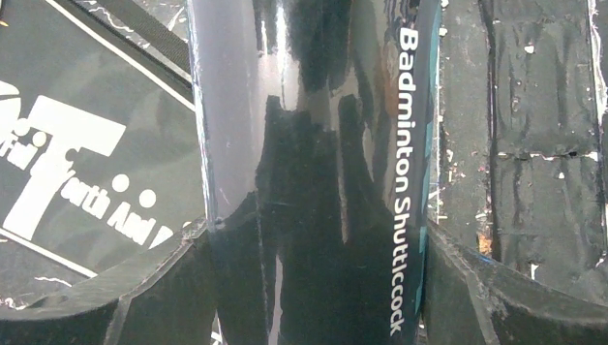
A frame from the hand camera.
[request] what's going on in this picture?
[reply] a shiny dark tube with white lettering is seen up close between two dark gripper fingers, above a worn black surface with white print and scuffs.
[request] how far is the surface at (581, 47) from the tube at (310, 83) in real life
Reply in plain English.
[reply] About 26.7 centimetres.
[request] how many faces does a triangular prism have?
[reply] a triangular prism has five faces.
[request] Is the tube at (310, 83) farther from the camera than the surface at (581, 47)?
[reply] Nope
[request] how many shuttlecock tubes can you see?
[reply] there's just one.
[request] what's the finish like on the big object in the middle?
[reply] smooth and glossy, with reflections
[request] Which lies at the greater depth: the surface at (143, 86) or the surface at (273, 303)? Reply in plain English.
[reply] The surface at (143, 86) sits farther back.
